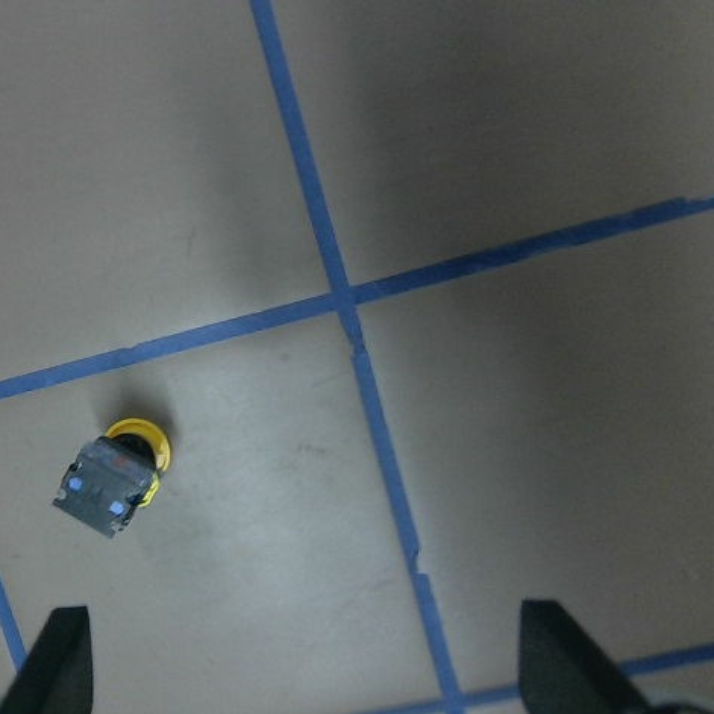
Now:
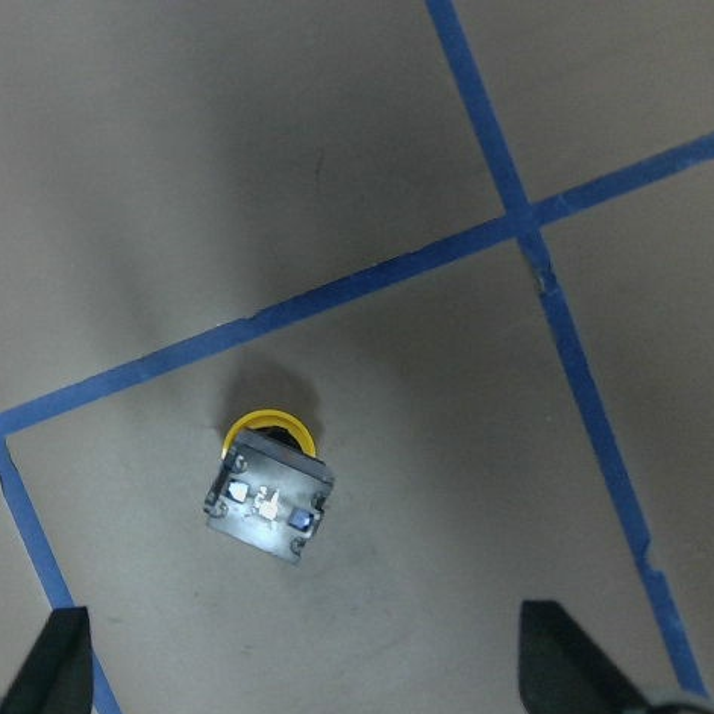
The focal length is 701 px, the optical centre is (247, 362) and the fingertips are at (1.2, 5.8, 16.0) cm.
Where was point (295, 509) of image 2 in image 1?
[114, 501]
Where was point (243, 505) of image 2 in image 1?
[78, 494]
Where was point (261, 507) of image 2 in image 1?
[91, 496]
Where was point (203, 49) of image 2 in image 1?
[113, 135]
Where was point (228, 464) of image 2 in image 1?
[74, 464]
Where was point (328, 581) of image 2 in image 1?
[173, 548]
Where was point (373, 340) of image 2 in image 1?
[221, 376]
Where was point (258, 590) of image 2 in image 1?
[121, 549]
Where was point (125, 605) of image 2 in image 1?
[24, 547]
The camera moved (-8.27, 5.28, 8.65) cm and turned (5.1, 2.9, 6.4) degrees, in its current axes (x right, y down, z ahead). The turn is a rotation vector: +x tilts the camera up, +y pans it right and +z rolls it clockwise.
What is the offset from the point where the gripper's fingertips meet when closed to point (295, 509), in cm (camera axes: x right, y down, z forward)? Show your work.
Same point in image 1: (114, 501)
Lens distortion: small
Without the rotation = (114, 501) rotated by (-5.1, -2.9, -6.4) degrees = (94, 586)
Disparity in x = 94 - 295 = -201 px
Pixels from centre = 94 - 247 = -153 px
Depth = (focal length * move right - pixels from centre * move ahead) / disparity = (701 * (-8.27) - (-153) * 8.65) / (-201) = (-5797.27 - (-1323.45)) / (-201) = -4473.82 / (-201) = 22.3 cm
Right of the camera = (x - centre x) * depth / focal length = (295 - 247) * 22.3 / 701 = 1.5 cm
Down from the camera = (y - centre y) * depth / focal length = (509 - 362) * 22.3 / 701 = 4.7 cm
Offset = (right, down, depth) - fingertips = (1.5, 4.7, 22.3) - (1.2, 5.8, 16.0) = (0.3, -1.1, 6.3) cm
Is that point where the fingertips would close? no
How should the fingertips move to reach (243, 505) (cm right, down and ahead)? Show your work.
Same point in image 1: (78, 494)
Lens distortion: small
Without the rotation = (78, 494) rotated by (-5.1, -2.9, -6.4) degrees = (56, 583)
Disparity in x = 56 - 243 = -187 px
Pixels from centre = 56 - 247 = -191 px
Depth = (focal length * move right - pixels from centre * move ahead) / disparity = (701 * (-8.27) - (-191) * 8.65) / (-187) = (-5797.27 - (-1652.15)) / (-187) = -4145.12 / (-187) = 22.2 cm
Right of the camera = (x - centre x) * depth / focal length = (243 - 247) * 22.2 / 701 = -0.1 cm
Down from the camera = (y - centre y) * depth / focal length = (505 - 362) * 22.2 / 701 = 4.5 cm
Offset = (right, down, depth) - fingertips = (-0.1, 4.5, 22.2) - (1.2, 5.8, 16.0) = (-1.3, -1.3, 6.2) cm
Is that point where the fingertips would close? no
